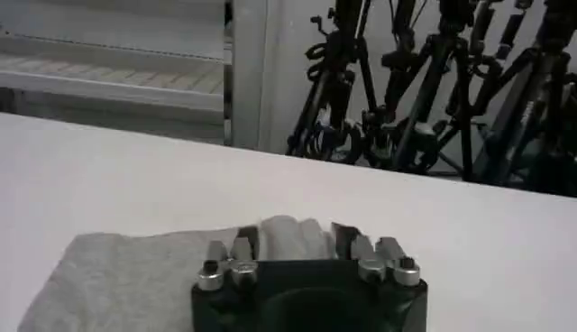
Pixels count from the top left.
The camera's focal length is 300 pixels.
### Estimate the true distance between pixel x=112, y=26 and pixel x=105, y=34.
1.3 inches

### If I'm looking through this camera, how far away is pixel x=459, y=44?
31.3 inches

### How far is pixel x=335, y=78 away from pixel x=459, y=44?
14.9 inches

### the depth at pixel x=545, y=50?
29.5 inches

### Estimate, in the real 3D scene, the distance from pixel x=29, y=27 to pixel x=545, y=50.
56.9 inches

